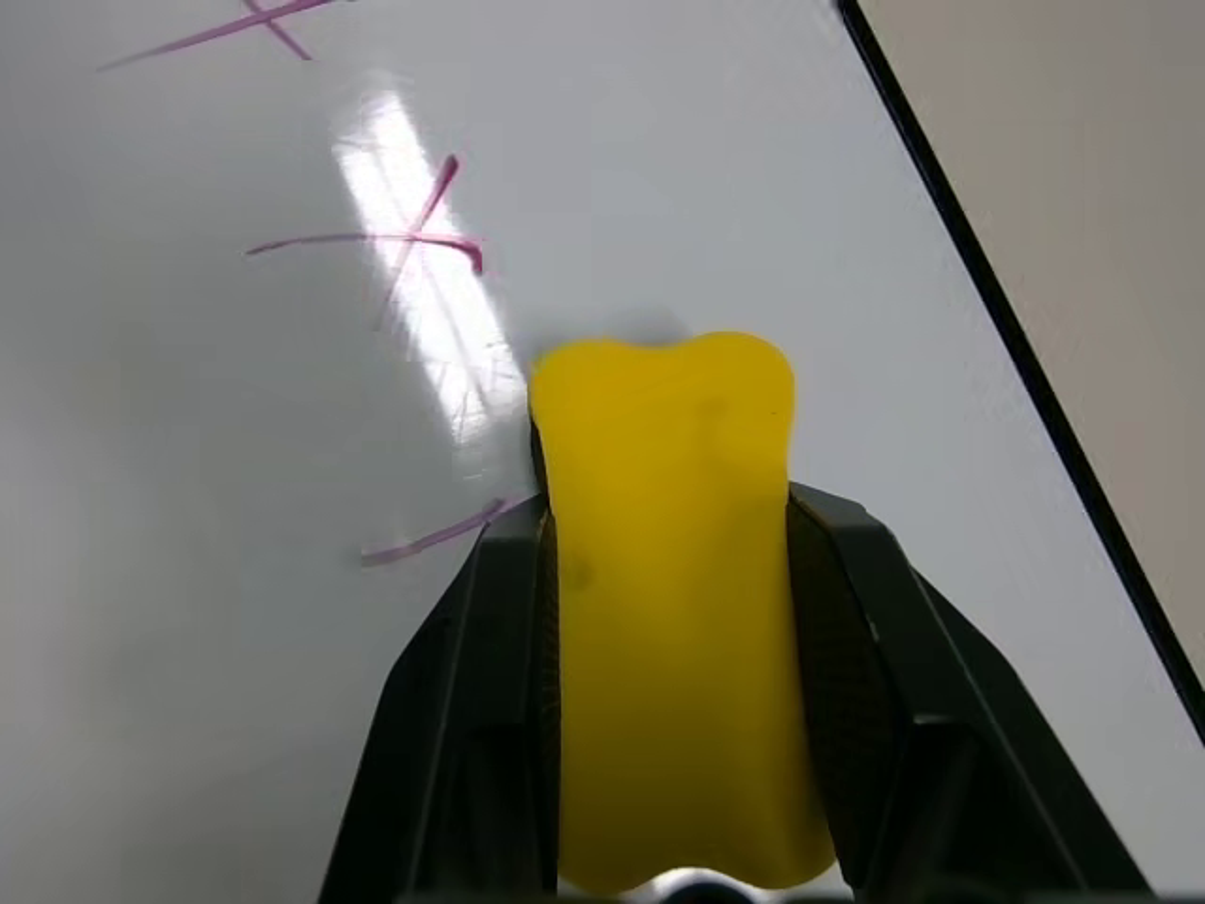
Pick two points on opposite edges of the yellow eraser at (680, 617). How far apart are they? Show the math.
Real span ≈ 6.0 cm
Edges: (663, 345), (697, 866)
Apparent span = √((697 − 663)² + (866 − 345)²) = 522 px
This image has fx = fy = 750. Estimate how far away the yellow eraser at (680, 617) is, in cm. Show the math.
Depth = focal length × real span / apparent span = 750 × 6.0 / 522 = 8.6 cm
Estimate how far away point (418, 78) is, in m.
0.127
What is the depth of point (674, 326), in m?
0.128
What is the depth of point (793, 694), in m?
0.082
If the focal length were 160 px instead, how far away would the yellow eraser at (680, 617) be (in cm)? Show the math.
Depth = focal length × real span / apparent span = 160 × 6.0 / 522 = 1.8 cm
